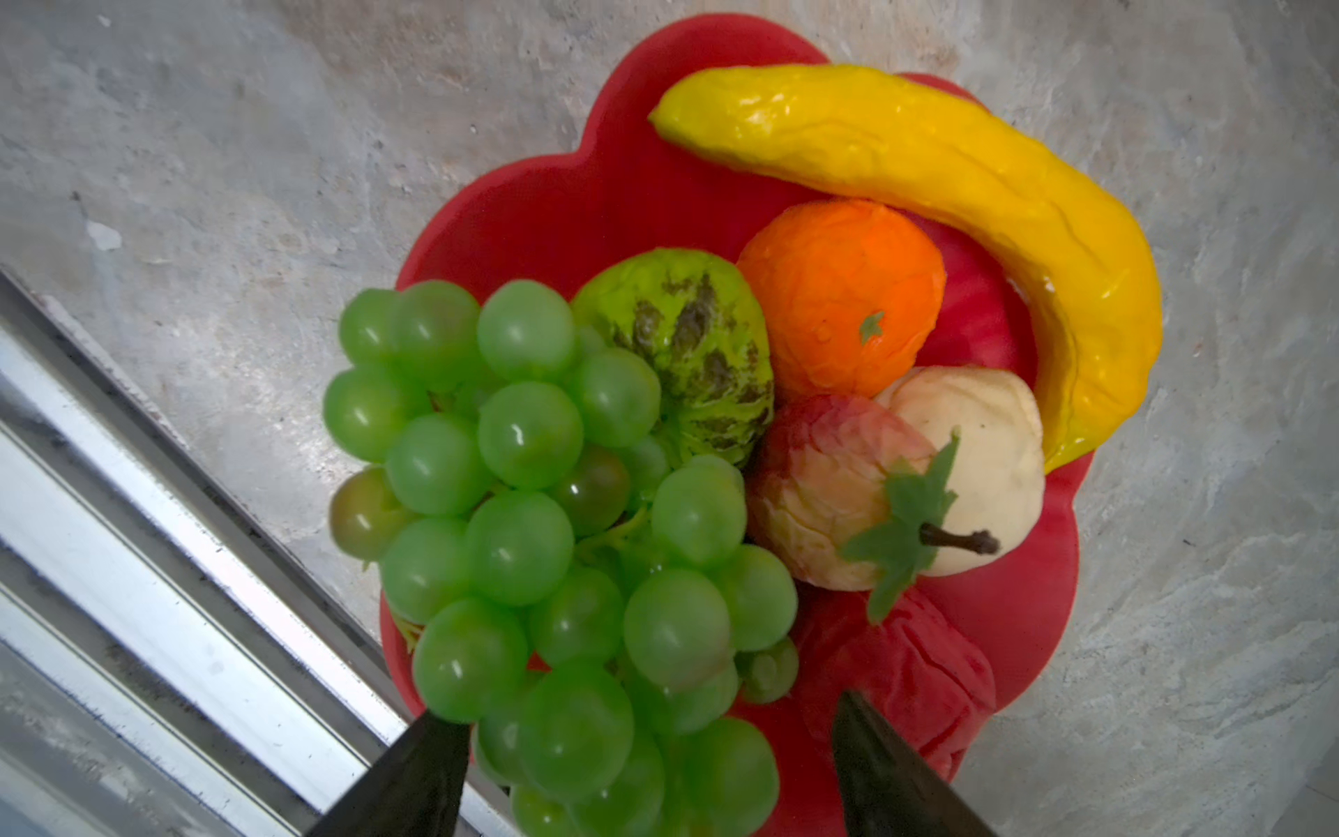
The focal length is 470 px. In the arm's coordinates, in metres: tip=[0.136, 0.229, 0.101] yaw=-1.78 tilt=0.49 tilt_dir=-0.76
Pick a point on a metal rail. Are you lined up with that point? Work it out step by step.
Metal rail: pixel (144, 507)
Where the gripper would land: (589, 565)
Offset right in the picture: about -0.139 m
Offset up in the picture: about 0.027 m
Picture right, in the arm's axes = (cos(yaw), sin(yaw)) = (cos(-1.78), sin(-1.78)) = (-0.208, -0.978)
Picture up, in the arm's axes = (-sin(yaw), cos(yaw)) = (0.978, -0.208)
Move = offset right * picture right + offset up * picture up = -0.139 * (-0.208, -0.978) + 0.027 * (0.978, -0.208) = (0.055, 0.130) m
Target = tip + move = (0.136, 0.229) + (0.055, 0.130) = (0.191, 0.359) m
Length of the move = sqrt(0.055^2 + 0.130^2) = 0.141 m
Lined up (within 0.02 m)? 0.141 >= 0.02, so no
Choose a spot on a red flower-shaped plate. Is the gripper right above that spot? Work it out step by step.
Red flower-shaped plate: pixel (580, 210)
Where the gripper would land: (589, 565)
Offset right in the picture: about -0.009 m
Offset up in the picture: about 0.111 m
Picture right, in the arm's axes = (cos(yaw), sin(yaw)) = (cos(-1.78), sin(-1.78)) = (-0.208, -0.978)
Picture up, in the arm's axes = (-sin(yaw), cos(yaw)) = (0.978, -0.208)
Move = offset right * picture right + offset up * picture up = -0.009 * (-0.208, -0.978) + 0.111 * (0.978, -0.208) = (0.110, -0.014) m
Target = tip + move = (0.136, 0.229) + (0.110, -0.014) = (0.246, 0.215) m
Length of the move = sqrt(0.110^2 + (-0.014)^2) = 0.111 m
Lined up (within 0.02 m)? 0.111 >= 0.02, so no
